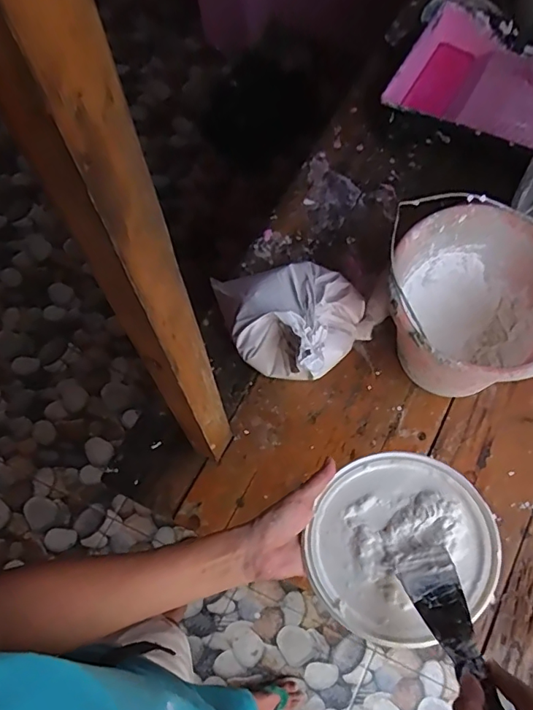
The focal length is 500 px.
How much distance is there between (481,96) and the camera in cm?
96.1

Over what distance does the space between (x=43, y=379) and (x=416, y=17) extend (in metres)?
1.31

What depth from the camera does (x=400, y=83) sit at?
3.333 ft

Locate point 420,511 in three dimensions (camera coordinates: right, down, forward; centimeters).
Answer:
(14.5, 14.9, 43.8)

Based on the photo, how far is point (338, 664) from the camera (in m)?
1.13

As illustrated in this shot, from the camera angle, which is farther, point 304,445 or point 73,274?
point 73,274

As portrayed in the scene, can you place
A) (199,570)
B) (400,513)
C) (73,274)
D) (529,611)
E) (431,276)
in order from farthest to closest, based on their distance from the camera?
(73,274) > (431,276) > (529,611) > (400,513) > (199,570)

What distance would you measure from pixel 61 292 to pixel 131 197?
1.51 m

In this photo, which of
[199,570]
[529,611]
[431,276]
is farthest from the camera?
[431,276]

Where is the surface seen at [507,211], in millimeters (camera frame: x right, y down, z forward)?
(311, -174, 671)

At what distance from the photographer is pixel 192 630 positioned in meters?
1.19

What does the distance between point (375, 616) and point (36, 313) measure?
1.58 m

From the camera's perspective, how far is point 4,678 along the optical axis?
8.33 inches

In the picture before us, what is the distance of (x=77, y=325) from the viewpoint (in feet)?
5.55

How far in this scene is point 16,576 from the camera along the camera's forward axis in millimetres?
357

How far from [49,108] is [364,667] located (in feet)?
4.28

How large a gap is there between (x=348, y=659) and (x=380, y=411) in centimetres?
81.5

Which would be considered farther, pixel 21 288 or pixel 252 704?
pixel 21 288

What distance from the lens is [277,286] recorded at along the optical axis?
728 mm

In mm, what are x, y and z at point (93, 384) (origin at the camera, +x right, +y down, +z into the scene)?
(-518, 111, 1550)

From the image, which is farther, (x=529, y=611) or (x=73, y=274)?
(x=73, y=274)

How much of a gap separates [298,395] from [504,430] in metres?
0.30

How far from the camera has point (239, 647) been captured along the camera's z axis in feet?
3.83
